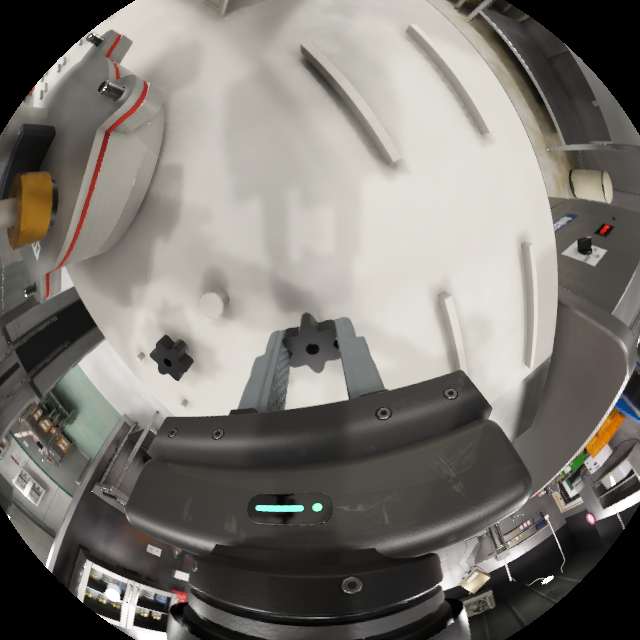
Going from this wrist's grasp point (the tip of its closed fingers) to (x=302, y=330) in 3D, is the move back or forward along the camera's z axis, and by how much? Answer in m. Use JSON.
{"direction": "back", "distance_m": 0.019}

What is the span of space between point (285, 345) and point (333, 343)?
0.030 m

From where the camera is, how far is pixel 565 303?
17.4 cm

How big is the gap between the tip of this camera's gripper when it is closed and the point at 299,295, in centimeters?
3.2

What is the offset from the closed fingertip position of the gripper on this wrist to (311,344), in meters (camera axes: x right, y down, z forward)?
(-0.001, 0.005, 0.000)

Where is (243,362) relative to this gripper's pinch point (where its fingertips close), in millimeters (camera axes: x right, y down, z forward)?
(-61, 26, 31)

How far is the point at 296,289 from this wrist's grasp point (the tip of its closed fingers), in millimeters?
36

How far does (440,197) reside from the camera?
12.9 centimetres

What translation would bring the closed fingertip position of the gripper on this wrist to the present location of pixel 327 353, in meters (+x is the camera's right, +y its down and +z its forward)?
(0.010, 0.010, -0.012)

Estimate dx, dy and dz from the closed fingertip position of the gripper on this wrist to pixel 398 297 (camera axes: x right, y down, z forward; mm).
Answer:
(65, -29, 10)

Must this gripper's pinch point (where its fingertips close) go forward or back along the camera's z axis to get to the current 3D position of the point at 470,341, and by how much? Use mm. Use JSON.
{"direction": "forward", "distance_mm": 31}

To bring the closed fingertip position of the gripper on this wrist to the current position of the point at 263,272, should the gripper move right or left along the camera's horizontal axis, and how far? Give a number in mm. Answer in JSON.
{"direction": "left", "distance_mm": 35}

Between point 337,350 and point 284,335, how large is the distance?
0.035m

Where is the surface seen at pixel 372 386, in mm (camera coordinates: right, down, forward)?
(20, 26, 83)

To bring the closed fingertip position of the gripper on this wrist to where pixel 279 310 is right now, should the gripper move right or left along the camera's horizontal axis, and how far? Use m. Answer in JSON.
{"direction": "left", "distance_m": 0.025}

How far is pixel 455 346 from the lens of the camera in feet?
0.563

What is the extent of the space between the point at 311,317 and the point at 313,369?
3.5cm

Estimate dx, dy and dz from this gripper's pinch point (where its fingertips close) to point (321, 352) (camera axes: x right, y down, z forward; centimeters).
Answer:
(0.6, 0.9, -1.2)

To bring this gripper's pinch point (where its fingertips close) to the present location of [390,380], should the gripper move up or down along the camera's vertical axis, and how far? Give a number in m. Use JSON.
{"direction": "down", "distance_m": 0.045}

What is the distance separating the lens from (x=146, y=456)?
1.457 meters
